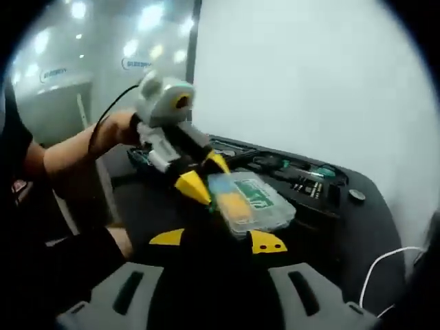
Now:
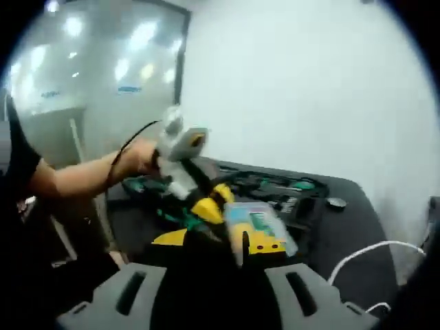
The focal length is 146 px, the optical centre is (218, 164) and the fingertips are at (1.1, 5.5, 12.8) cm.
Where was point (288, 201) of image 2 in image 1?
[314, 186]
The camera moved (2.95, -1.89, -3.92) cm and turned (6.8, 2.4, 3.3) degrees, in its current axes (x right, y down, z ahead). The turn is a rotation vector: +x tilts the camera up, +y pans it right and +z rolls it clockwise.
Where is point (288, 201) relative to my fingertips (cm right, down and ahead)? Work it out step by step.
In image 1: (314, 186)
Lens distortion: too large to triangulate
Estimated depth ≈ 28.0 cm
Right of the camera ≈ 15.0 cm
Down from the camera ≈ 7.9 cm
Offset = (right, down, depth) - fingertips = (15.0, 7.9, 28.0) - (1.1, 5.5, 12.8) = (13.9, 2.4, 15.2) cm
Between the fingers? no
